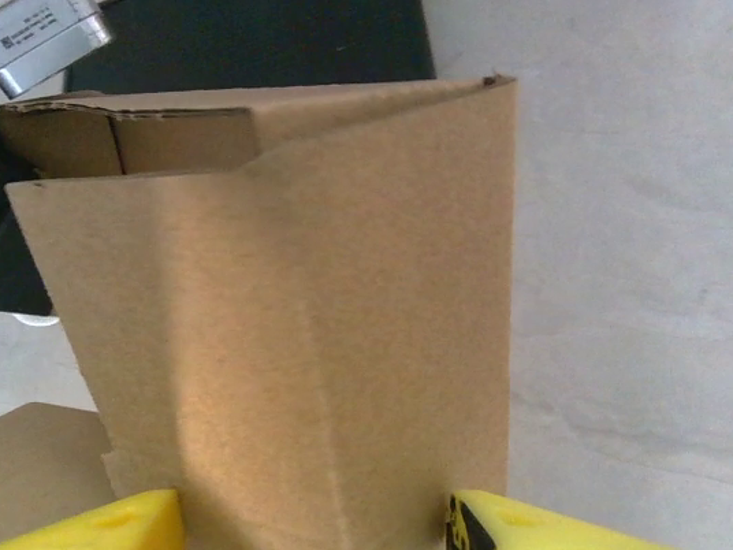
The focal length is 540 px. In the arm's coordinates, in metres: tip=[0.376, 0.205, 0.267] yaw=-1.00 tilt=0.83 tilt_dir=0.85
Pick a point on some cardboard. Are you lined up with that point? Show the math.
Cardboard: at (281, 294)
Going straight down, the gripper lands at: (315, 519)
Offset right in the image ~ 0.007 m, ignoring height (the point only appears left of the landing spot because of the viewpoint)
Offset up in the image ~ 0.028 m
Image right, in the arm's axes = (cos(yaw), sin(yaw)) = (cos(-1.00), sin(-1.00)) = (0.540, -0.841)
Image up, in the arm's axes = (-sin(yaw), cos(yaw)) = (0.841, 0.540)
Move = offset right * image right + offset up * image up = 0.007 * (0.540, -0.841) + 0.028 * (0.841, 0.540) = (0.027, 0.009) m
Target = tip + move = (0.376, 0.205) + (0.027, 0.009) = (0.403, 0.214) m
Length of the move = sqrt(0.027**2 + 0.009**2) = 0.028 m
Lined up (within 0.02 m)? 0.028 >= 0.02, so no
